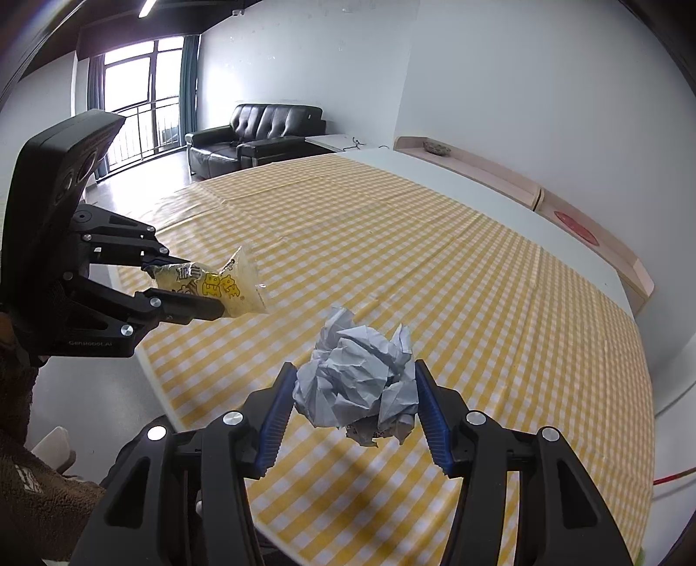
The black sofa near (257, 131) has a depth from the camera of 233.0cm.
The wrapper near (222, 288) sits 17.2cm from the camera.
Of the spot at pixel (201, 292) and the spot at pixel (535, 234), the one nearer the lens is the spot at pixel (201, 292).
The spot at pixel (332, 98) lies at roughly 196.1cm from the camera.
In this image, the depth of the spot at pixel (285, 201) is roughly 53.5cm.
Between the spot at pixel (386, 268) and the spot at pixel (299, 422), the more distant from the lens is the spot at pixel (386, 268).
